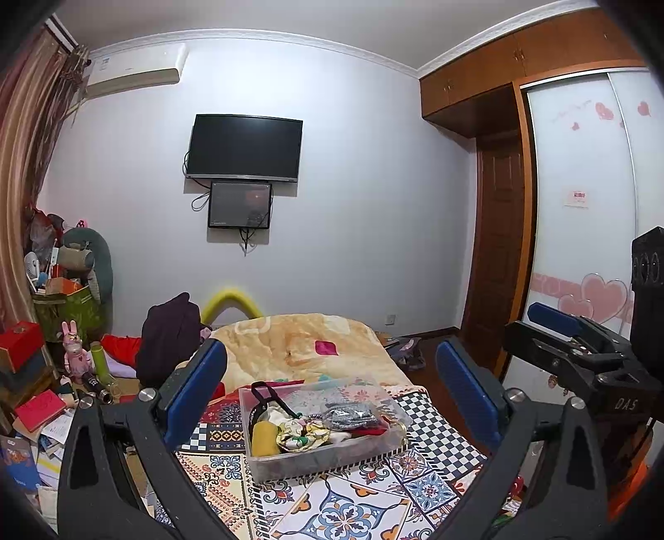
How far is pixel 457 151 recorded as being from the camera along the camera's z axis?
2.115 metres

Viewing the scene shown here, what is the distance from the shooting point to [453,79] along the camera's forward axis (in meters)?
1.462

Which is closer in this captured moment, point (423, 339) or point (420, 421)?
point (420, 421)

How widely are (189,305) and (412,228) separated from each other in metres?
1.739

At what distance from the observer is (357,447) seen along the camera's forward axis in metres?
0.308

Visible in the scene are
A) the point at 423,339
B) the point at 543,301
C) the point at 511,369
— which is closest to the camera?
the point at 543,301

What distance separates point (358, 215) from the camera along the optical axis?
6.073 feet

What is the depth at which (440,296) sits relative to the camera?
2307mm

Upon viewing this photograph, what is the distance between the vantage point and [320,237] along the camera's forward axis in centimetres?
177.8

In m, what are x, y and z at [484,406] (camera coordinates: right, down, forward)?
(0.053, 0.048, 0.069)

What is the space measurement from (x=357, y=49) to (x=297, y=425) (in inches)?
94.24

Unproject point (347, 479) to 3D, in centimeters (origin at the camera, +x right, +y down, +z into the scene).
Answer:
(2.3, 32.2, 29.1)

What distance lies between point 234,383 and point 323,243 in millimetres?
1241

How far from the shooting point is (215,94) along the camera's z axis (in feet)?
4.358

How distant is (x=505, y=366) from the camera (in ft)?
4.106

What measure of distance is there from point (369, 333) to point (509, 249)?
63.64 inches

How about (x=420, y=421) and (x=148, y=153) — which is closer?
(x=420, y=421)

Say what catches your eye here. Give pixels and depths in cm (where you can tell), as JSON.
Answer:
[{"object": "television", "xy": [245, 148], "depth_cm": 142.2}, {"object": "grey sparkly pouch", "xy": [351, 416], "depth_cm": 33.3}, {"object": "tan blanket", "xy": [291, 341], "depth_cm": 93.2}, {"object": "patterned cloth", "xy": [353, 499]}, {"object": "yellow foam arch", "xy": [230, 295], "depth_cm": 159.5}, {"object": "smaller screen", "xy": [240, 204], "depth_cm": 147.7}]
